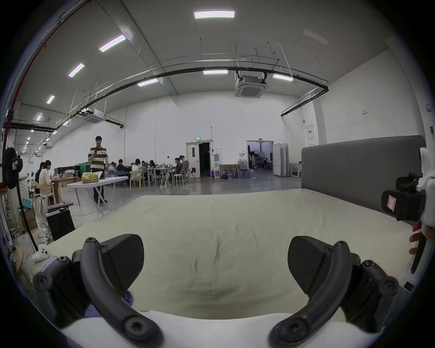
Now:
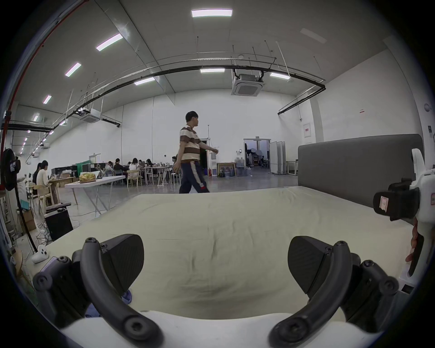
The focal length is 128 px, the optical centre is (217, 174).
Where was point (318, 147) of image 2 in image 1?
[321, 149]
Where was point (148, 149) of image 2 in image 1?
[151, 151]
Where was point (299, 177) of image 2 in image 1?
[302, 179]
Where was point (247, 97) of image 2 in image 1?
[251, 99]
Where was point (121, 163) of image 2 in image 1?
[124, 164]
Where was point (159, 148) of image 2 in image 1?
[162, 150]
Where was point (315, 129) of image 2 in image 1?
[318, 131]
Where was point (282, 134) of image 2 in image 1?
[286, 136]
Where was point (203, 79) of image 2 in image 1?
[206, 80]
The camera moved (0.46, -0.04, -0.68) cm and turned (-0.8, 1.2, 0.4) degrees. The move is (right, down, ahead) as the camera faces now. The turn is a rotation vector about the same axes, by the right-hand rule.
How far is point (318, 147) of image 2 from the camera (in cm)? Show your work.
Match in image 1: (321, 149)
Lens distortion: too large to triangulate
Estimated depth ≈ 104.0 cm
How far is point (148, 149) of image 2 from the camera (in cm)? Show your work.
Match in image 1: (151, 151)
Lens distortion: too large to triangulate
Estimated depth ≈ 712.8 cm
